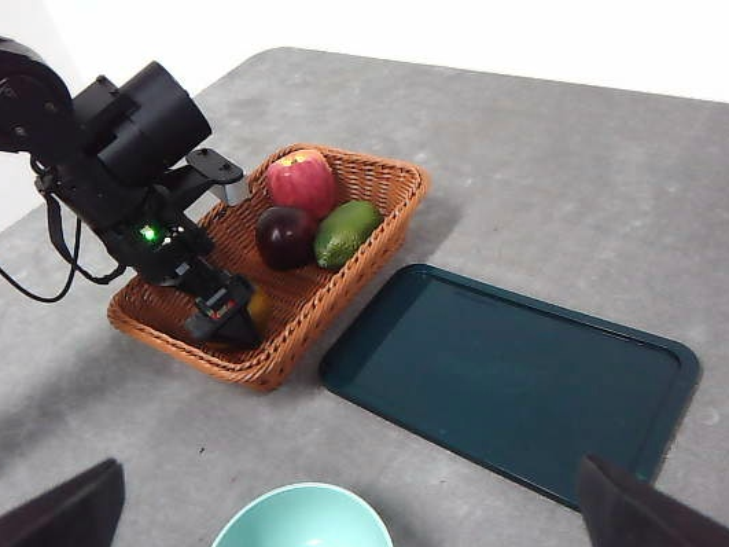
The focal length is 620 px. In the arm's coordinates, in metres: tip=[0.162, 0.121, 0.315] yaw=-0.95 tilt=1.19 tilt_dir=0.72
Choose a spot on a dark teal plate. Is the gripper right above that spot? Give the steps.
Dark teal plate: at (511, 378)
Going straight down, the gripper lands: below the picture
Offset right in the picture ≈ 0.063 m
Offset up in the picture ≈ 0.260 m
Picture right, in the arm's axes = (cos(yaw), sin(yaw)) = (cos(-0.95), sin(-0.95)) = (0.582, -0.813)
Picture up, in the arm's axes = (-sin(yaw), cos(yaw)) = (0.813, 0.582)
Move = offset right · picture right + offset up · picture up = 0.063 · (0.582, -0.813) + 0.260 · (0.813, 0.582) = (0.248, 0.100) m
Target = tip + move = (0.162, 0.121) + (0.248, 0.100) = (0.410, 0.221) m
Length of the move = √(0.248² + 0.100²) = 0.267 m
Lined up (within 0.02 m)? 0.267 ≥ 0.02, so no
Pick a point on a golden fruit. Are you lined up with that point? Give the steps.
Golden fruit: at (258, 307)
Going straight down, the gripper lands: below the picture
Offset right in the picture ≈ -0.140 m
Offset up in the picture ≈ 0.340 m
Picture right, in the arm's axes = (cos(yaw), sin(yaw)) = (cos(-0.95), sin(-0.95)) = (0.582, -0.813)
Picture up, in the arm's axes = (-sin(yaw), cos(yaw)) = (0.813, 0.582)
Move = offset right · picture right + offset up · picture up = -0.140 · (0.582, -0.813) + 0.340 · (0.813, 0.582) = (0.195, 0.312) m
Target = tip + move = (0.162, 0.121) + (0.195, 0.312) = (0.357, 0.433) m
Length of the move = √(0.195² + 0.312²) = 0.368 m
Lined up (within 0.02 m)? 0.368 ≥ 0.02, so no
